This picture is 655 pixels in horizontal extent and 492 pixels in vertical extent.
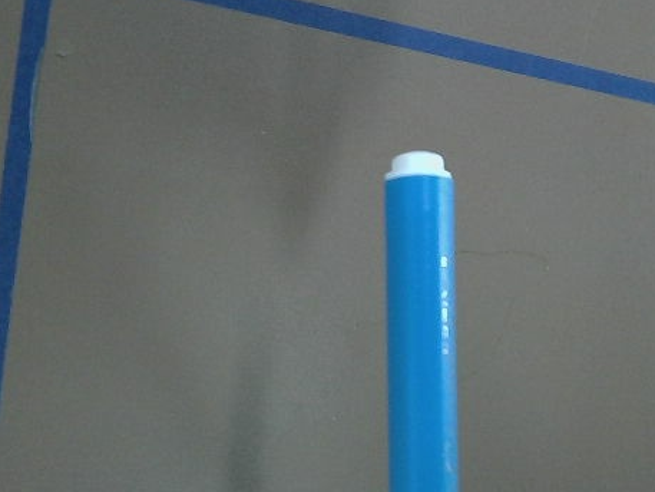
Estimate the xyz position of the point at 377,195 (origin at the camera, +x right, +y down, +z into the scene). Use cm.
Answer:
(2.4, -2.4, 31.2)

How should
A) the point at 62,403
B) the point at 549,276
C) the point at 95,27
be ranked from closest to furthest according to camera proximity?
1. the point at 95,27
2. the point at 62,403
3. the point at 549,276

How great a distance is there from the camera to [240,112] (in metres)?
0.297

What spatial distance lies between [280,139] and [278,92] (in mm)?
21

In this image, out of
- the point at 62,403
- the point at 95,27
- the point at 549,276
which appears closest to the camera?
the point at 95,27

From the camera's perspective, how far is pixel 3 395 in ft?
1.001

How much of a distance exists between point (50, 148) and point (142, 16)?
6.8 cm

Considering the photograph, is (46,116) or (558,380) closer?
(46,116)

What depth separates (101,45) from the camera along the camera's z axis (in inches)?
11.17

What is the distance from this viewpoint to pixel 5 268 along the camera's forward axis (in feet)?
0.969

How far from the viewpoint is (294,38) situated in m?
0.294

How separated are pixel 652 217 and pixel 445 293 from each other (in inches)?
9.48

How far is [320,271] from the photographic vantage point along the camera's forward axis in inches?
12.41

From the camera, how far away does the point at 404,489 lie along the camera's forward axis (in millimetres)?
138

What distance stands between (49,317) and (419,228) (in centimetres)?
21.8

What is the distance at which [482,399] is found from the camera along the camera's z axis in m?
0.340

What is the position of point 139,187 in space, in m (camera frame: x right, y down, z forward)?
(-0.082, -0.026, 0.296)

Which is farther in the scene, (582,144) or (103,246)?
(582,144)

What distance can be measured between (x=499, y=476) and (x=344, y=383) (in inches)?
4.04

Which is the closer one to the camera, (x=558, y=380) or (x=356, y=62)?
(x=356, y=62)

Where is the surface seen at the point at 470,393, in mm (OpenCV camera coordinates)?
(74, 76, 338)

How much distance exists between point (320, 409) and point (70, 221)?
0.477ft

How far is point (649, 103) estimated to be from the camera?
1.056ft
